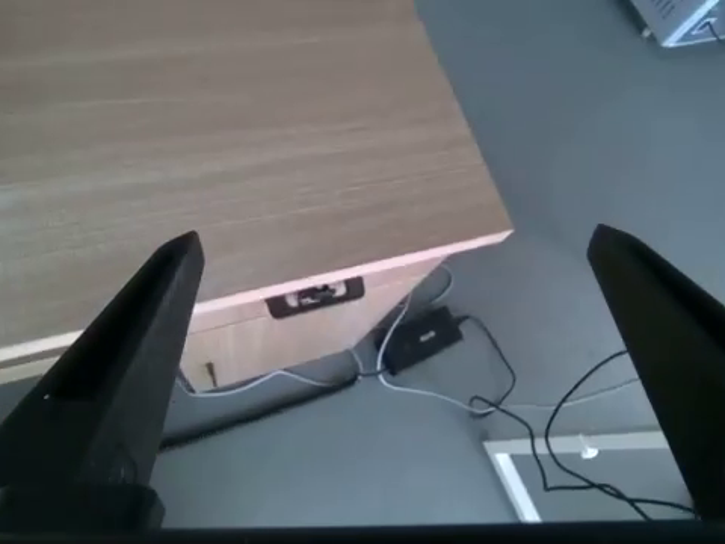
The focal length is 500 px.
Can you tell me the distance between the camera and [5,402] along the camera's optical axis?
0.935 metres

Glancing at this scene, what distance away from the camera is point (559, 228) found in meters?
1.504

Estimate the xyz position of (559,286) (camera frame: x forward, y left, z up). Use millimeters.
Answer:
(1423, -570, -40)

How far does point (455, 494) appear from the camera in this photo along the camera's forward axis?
1126 mm

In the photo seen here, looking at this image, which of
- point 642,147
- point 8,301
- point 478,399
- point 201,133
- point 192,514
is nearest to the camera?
point 8,301

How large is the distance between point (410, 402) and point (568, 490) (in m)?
0.456

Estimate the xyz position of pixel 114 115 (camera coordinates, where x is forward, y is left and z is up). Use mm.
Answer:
(437, 225, 142)

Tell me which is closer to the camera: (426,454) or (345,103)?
(345,103)

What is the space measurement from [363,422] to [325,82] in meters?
0.830

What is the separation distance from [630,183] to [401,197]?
1.468 metres

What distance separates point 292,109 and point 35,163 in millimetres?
233

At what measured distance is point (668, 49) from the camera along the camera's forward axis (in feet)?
6.531

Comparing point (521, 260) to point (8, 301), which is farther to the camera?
point (521, 260)

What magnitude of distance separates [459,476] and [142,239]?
0.986 meters

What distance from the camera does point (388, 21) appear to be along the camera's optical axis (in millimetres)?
572

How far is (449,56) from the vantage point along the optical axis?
1681 mm

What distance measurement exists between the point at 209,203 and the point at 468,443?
0.968 metres

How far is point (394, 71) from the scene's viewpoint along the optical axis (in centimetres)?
54.7

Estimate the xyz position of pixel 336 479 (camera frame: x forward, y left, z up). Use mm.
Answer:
(1074, 58, -455)

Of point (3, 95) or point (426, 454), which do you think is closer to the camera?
point (3, 95)

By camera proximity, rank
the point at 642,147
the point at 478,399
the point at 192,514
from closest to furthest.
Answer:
the point at 192,514 → the point at 478,399 → the point at 642,147

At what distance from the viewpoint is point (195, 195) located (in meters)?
0.429

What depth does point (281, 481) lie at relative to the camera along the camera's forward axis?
3.429 ft
